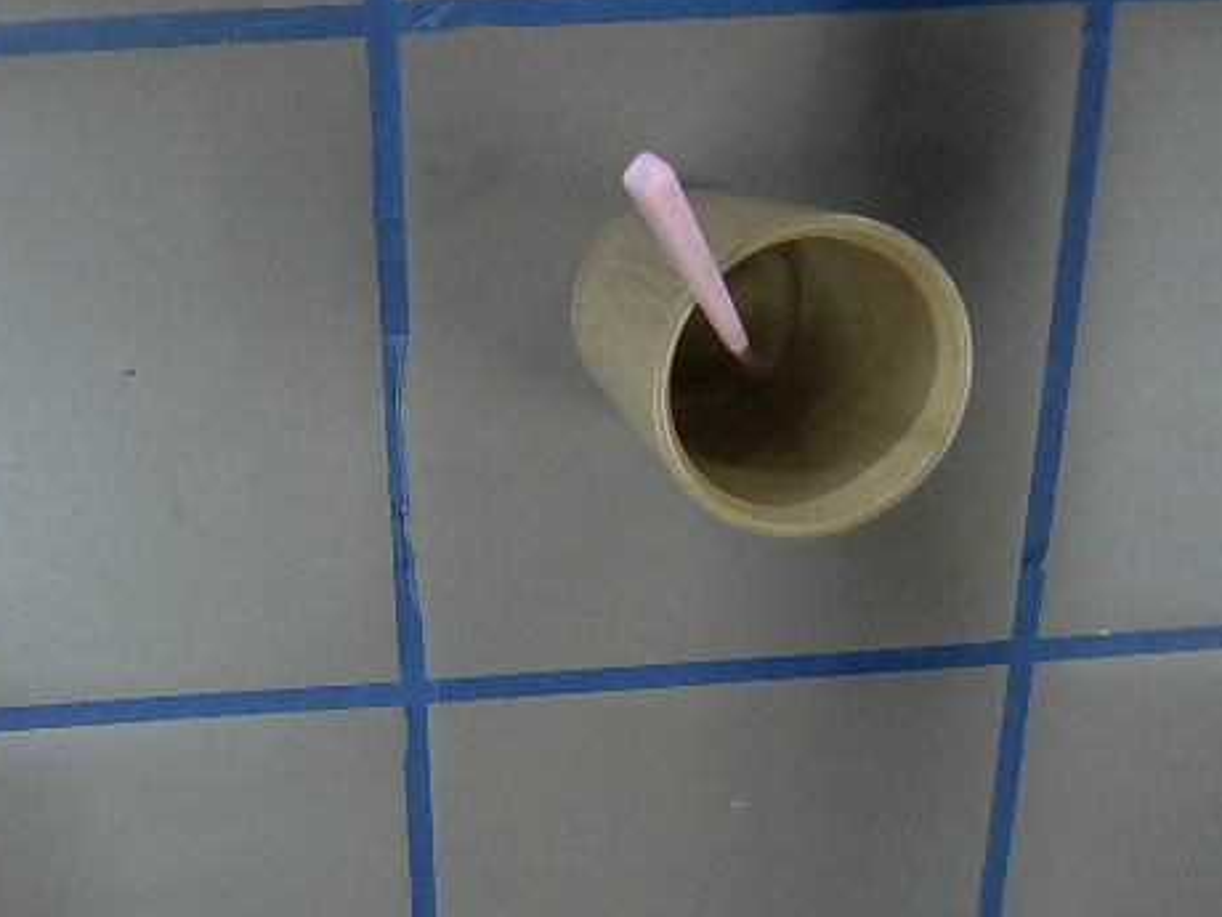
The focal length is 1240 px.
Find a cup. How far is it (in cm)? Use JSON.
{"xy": [795, 450], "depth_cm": 36.6}
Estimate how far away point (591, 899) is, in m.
0.51
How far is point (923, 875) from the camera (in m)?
0.51
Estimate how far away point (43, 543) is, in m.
0.45
